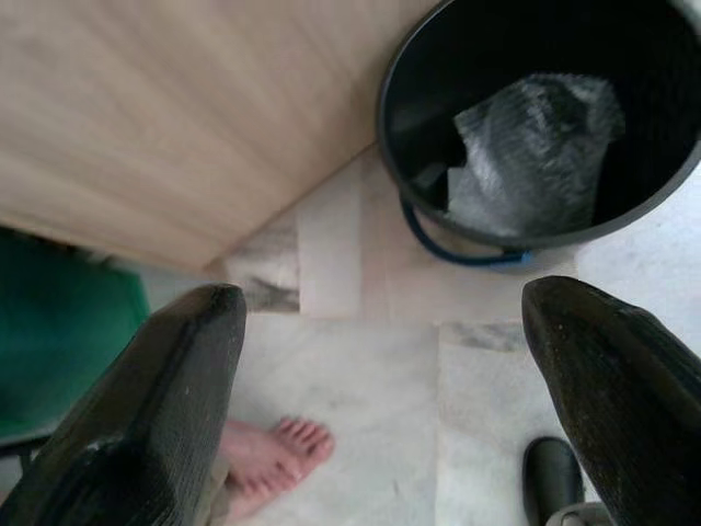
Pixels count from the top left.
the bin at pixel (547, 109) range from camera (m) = 0.549
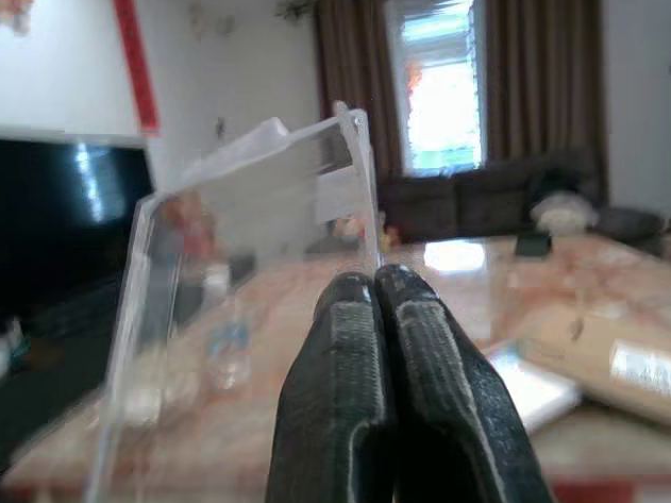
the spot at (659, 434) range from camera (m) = 0.337
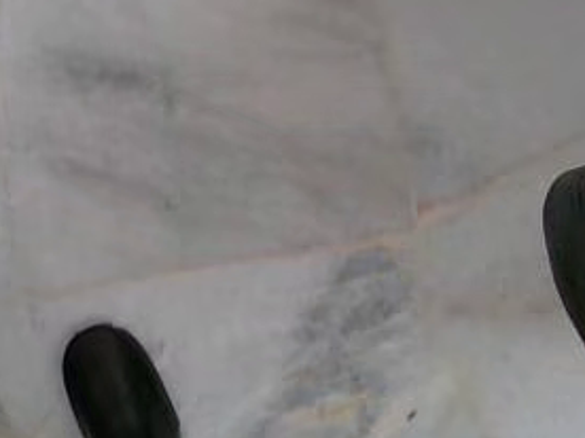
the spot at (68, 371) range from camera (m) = 0.653
